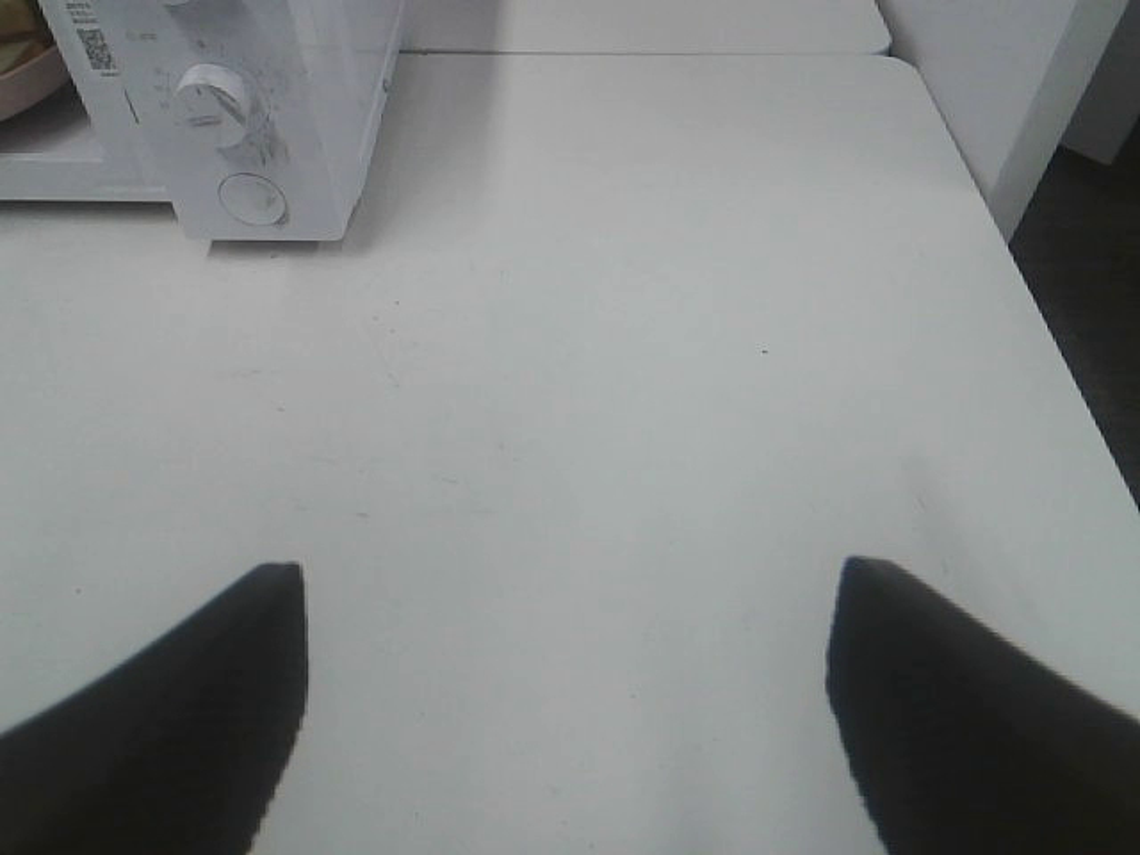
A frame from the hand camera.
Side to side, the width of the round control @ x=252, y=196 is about four centimetres.
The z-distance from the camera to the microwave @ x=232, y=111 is forty-four centimetres.
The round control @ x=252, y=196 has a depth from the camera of fifty centimetres.
